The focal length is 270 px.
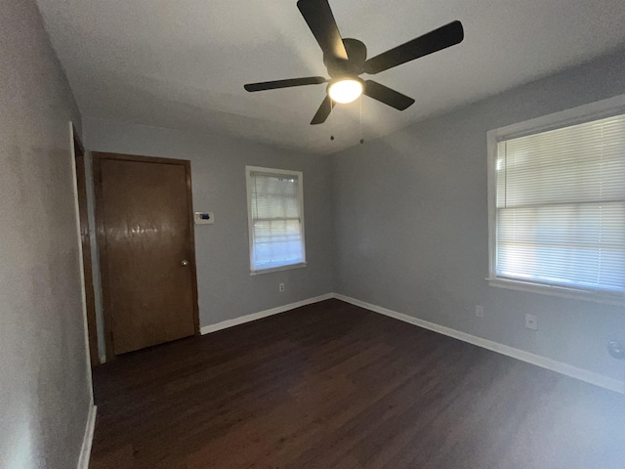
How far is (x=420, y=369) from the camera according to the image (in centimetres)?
236

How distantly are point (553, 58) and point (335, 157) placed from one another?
2.76m

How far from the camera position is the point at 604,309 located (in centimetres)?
204

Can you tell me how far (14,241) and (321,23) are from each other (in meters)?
1.40

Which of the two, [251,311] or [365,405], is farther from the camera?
[251,311]

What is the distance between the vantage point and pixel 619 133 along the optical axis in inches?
75.9

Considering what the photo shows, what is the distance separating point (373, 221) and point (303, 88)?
2.10m

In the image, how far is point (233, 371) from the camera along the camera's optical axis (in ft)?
7.99

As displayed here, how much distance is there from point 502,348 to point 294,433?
2152 mm

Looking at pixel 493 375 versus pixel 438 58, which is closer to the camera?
pixel 438 58

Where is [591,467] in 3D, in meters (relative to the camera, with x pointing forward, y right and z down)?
(1.41, 1.47, 1.23)

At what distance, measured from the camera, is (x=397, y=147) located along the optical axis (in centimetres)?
335

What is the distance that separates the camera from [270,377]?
7.65 ft

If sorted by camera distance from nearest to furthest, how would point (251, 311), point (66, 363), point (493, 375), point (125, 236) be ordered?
point (66, 363) < point (493, 375) < point (125, 236) < point (251, 311)

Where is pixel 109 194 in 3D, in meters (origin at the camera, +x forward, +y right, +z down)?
(2.71, -2.05, -0.40)

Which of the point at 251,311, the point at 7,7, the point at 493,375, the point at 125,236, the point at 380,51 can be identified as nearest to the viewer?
the point at 7,7

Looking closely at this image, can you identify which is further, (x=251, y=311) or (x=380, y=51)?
(x=251, y=311)

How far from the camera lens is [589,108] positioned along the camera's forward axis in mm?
2012

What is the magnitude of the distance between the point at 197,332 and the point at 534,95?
163 inches

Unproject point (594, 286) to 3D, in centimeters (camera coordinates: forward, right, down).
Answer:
(209, 220, 41)

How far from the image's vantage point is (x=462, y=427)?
67.2 inches

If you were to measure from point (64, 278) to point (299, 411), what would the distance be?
1.69 m

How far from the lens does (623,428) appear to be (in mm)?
1635
